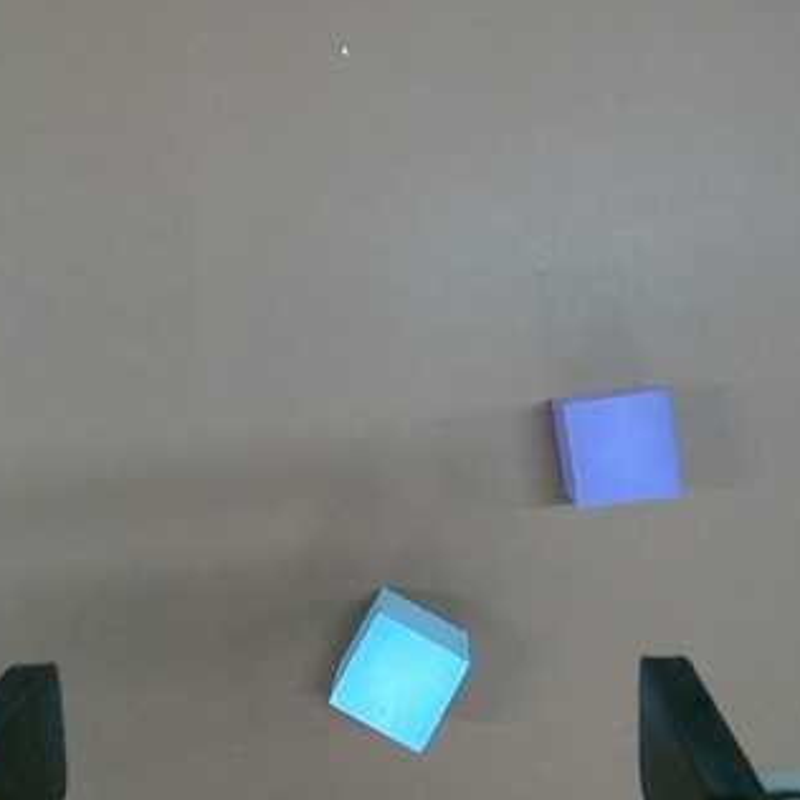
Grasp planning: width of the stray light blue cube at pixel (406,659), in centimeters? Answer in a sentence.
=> A gripper closing on the stray light blue cube at pixel (406,659) needs an opening of about 6 centimeters.
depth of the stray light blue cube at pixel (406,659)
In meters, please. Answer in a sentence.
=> In camera coordinates, the stray light blue cube at pixel (406,659) has a depth of 0.55 meters.
